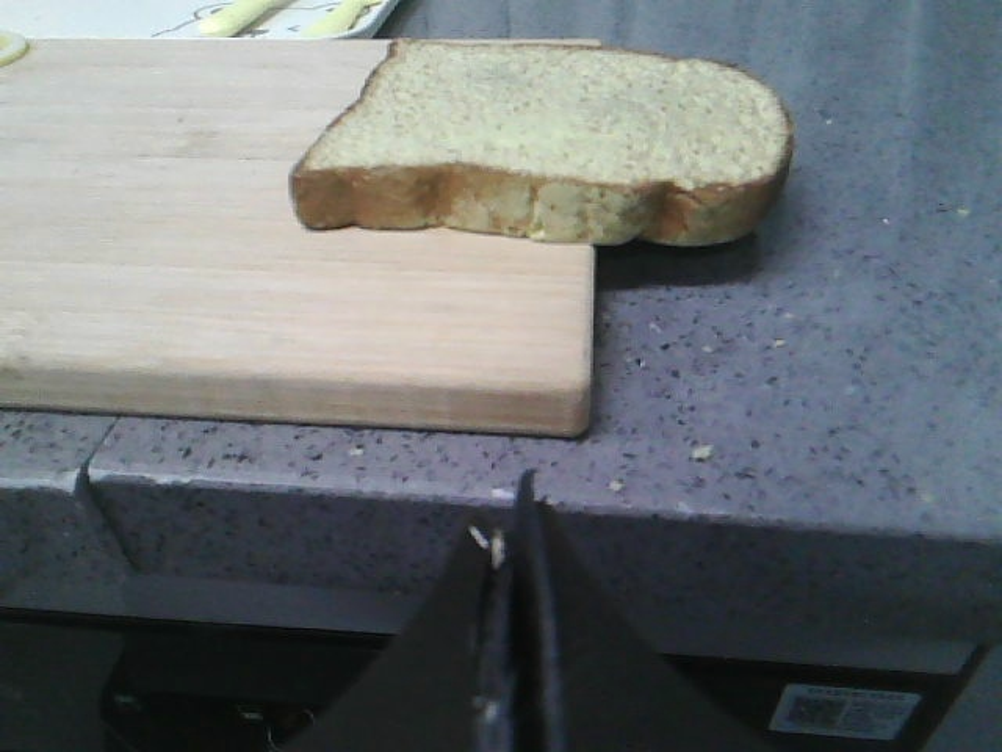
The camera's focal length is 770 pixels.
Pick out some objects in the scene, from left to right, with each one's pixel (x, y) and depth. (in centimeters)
wooden cutting board: [155, 257], 21.9 cm
bread slice: [539, 141], 23.1 cm

